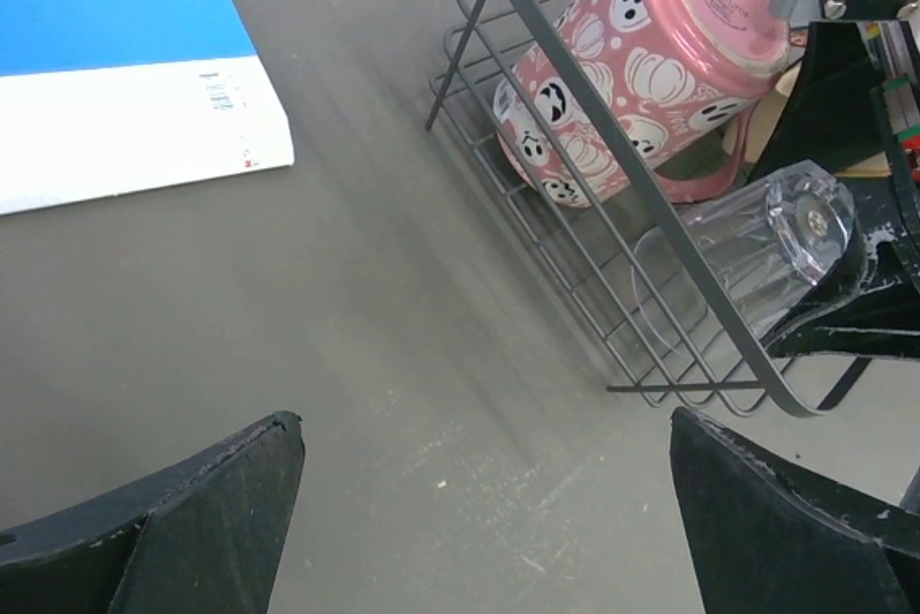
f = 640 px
In this image, the depth of the pink mug is roughly 23.9 centimeters.
Relative to the end effector, the pink mug falls on the right.
